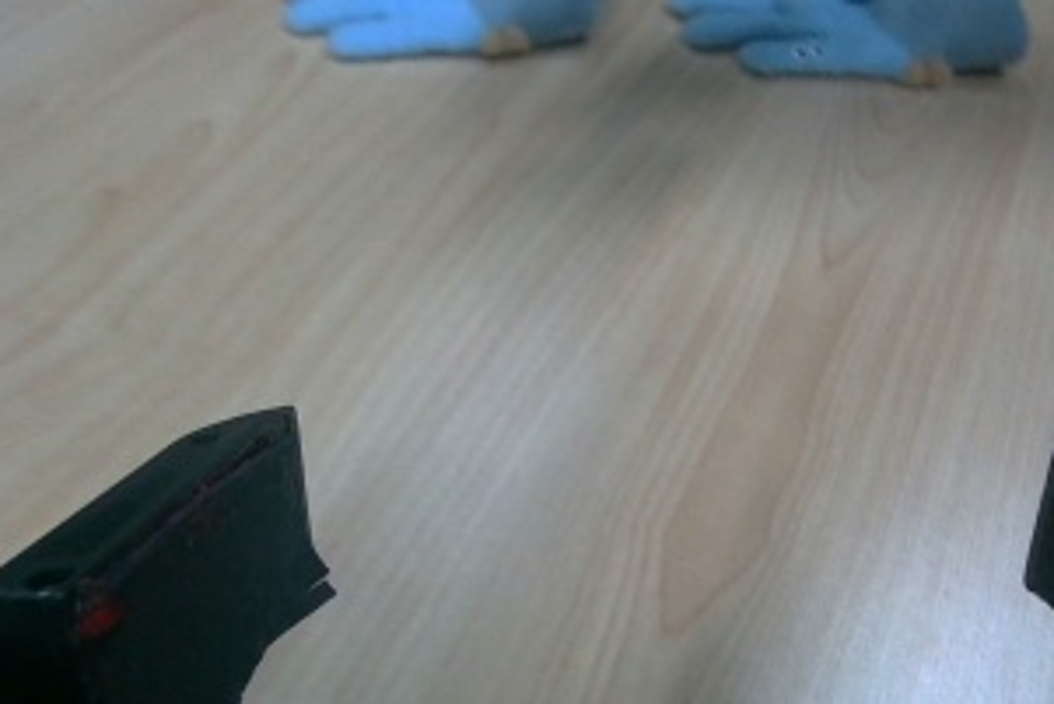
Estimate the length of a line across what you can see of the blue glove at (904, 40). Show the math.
Physical span ~ 12.7 cm
Endpoints: (688, 40), (1027, 40)
Span in the image = 1027 - 688 = 339 px
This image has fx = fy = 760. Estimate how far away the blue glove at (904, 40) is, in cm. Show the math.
Distance = focal length * physical span / span in the image = 760 * 12.7 / 339 = 28.5 cm
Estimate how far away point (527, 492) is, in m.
0.190
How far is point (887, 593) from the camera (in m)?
0.176
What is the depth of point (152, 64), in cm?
29.3
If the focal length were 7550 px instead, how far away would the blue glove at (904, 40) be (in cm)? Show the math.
Distance = focal length * physical span / span in the image = 7550 * 12.7 / 339 = 282.8 cm
